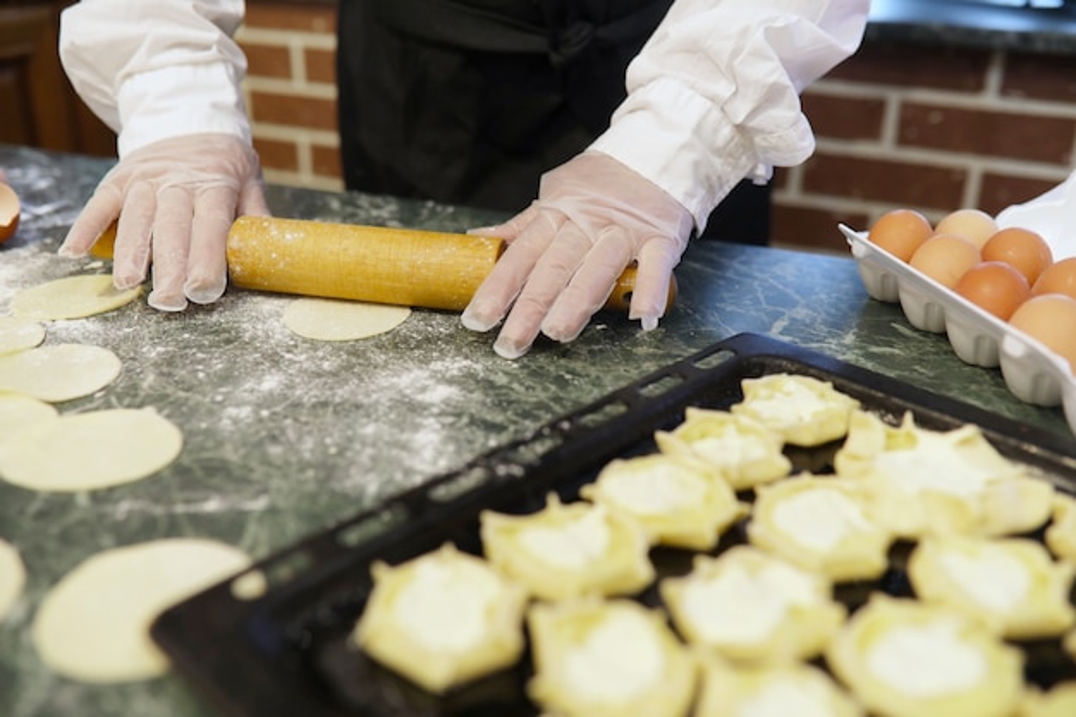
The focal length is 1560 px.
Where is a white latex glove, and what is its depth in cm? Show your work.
Pixel: (580, 253)
Opposite edges: (471, 329), (666, 193)
Span in pixels = sqrt((666 - 471)^2 + (329 - 193)^2) = 238 px
True span: about 15.5 cm
Distance from the camera = focal length * true span / span in pixels = 1560 * 15.5 / 238 = 101.6 cm
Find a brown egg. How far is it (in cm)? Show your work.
Pixel: (946, 258)
Opposite edges: (908, 262), (978, 255)
Span in pixels = sqrt((978 - 908)^2 + (262 - 255)^2) = 70 px
True span: about 4.5 cm
Distance from the camera = focal length * true span / span in pixels = 1560 * 4.5 / 70 = 100.3 cm
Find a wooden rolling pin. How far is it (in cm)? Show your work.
Pixel: (365, 263)
Opposite edges: (97, 243), (674, 289)
Span in pixels = sqrt((674 - 97)^2 + (289 - 243)^2) = 579 px
True span: about 38.0 cm
Distance from the camera = focal length * true span / span in pixels = 1560 * 38.0 / 579 = 102.4 cm
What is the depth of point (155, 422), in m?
0.889
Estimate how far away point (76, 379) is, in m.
0.937
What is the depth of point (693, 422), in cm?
85.4
